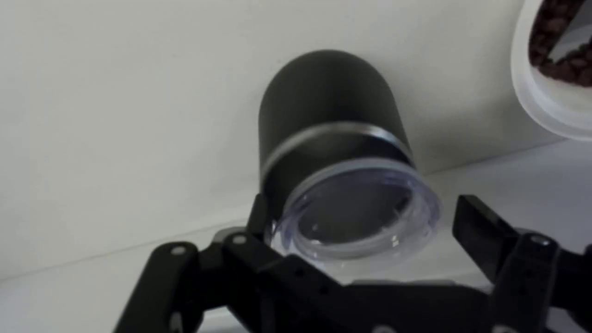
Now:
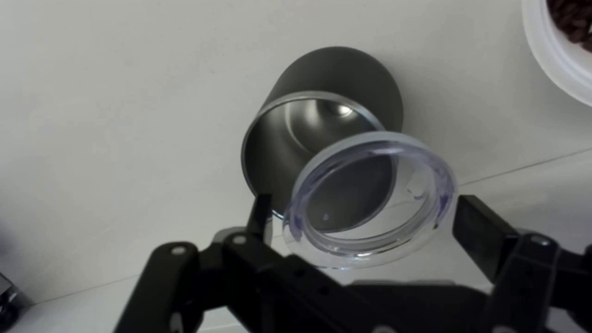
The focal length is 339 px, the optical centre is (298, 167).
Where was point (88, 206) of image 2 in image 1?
out of view
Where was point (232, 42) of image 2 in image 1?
[200, 22]
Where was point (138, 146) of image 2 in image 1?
[69, 129]
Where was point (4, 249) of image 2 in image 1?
out of view
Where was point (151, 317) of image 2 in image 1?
on the gripper
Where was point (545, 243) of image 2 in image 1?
on the gripper
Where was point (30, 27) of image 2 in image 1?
out of view
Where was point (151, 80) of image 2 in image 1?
[91, 55]
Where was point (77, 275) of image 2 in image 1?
out of view
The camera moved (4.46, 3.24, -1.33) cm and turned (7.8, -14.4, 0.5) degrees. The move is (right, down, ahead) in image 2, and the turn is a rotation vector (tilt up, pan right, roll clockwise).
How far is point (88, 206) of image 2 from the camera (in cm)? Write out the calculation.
Same point in image 1: out of view, so can't triangulate
Depth by eye ~ 40.8 cm
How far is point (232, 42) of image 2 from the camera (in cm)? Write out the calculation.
Same point in image 1: (200, 22)
Lens distortion: small
With the camera's turn undone = (200, 22) rotated by (-7.8, 14.4, -0.5) degrees = (289, 79)
Shift in x = 289 - 232 = 57 px
Pixels from centre = 289 - 298 = -9 px
Depth = (focal length * move right - pixels from centre * move ahead) / shift = (339 * 4.46 - (-9) * (-1.33)) / 57 = (1511.94 - 11.97) / 57 = 1499.97 / 57 = 26.3 cm
